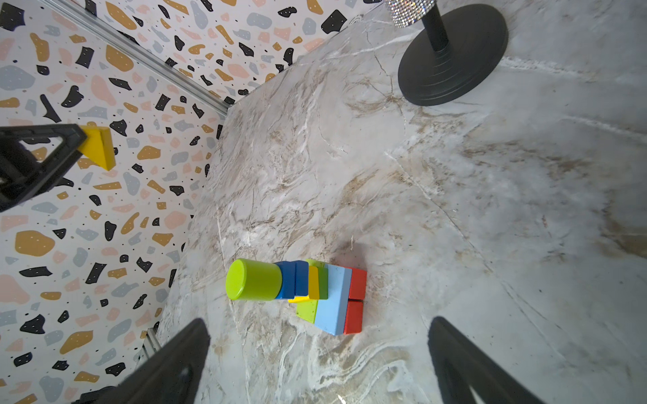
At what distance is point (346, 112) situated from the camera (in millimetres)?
371

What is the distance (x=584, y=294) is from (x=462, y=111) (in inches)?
6.97

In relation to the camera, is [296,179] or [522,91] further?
[296,179]

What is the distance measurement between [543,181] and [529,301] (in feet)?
0.292

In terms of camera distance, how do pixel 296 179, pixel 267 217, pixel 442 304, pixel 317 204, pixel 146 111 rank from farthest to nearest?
1. pixel 146 111
2. pixel 267 217
3. pixel 296 179
4. pixel 317 204
5. pixel 442 304

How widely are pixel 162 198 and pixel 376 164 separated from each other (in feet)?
2.350

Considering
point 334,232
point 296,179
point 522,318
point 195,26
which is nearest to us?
point 522,318

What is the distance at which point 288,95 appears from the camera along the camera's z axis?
1.731ft

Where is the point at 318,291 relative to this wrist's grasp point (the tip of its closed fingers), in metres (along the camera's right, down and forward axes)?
(0.001, 0.033, 0.129)

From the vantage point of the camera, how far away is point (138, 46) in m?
0.664

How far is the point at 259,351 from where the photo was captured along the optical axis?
340 mm

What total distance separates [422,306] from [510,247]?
0.087m

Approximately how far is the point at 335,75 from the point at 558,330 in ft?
1.403

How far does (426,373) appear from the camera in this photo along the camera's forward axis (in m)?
0.196

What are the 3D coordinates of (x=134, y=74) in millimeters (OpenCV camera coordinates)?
(-551, -352, 678)

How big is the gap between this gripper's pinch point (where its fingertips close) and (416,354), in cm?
16.4

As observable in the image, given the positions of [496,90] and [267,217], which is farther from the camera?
[267,217]

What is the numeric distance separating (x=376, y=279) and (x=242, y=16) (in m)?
0.598

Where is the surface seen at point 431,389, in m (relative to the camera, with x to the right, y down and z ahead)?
(0.095, 0.149, 0.191)

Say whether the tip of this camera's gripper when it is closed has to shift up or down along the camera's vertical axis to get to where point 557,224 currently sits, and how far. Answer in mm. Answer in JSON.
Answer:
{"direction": "up", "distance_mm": 34}

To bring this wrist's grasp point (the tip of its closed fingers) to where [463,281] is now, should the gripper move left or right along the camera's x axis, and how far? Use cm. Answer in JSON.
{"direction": "right", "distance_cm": 12.8}

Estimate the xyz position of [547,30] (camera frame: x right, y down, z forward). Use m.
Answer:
(0.215, -0.149, 0.213)

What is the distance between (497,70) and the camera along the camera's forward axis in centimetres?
23.2

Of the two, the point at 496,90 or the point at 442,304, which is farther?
the point at 496,90

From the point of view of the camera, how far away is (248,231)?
467mm

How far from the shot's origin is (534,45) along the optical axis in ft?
0.707

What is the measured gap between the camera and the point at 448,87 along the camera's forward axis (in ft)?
0.815
